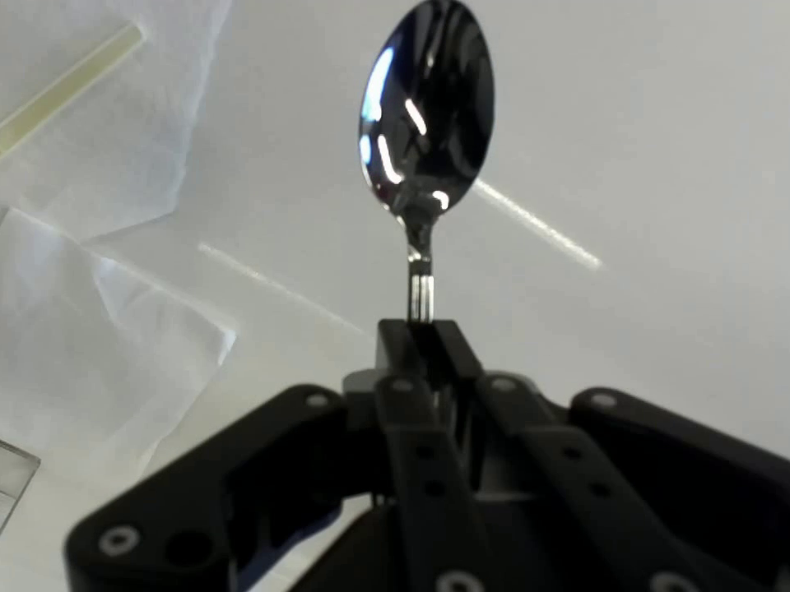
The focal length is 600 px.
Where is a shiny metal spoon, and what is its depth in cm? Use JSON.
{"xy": [427, 112], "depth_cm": 15.7}
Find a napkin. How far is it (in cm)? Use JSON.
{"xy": [80, 360], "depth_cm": 31.3}
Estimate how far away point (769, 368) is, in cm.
32.7
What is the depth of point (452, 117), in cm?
15.7
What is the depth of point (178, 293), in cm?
30.0
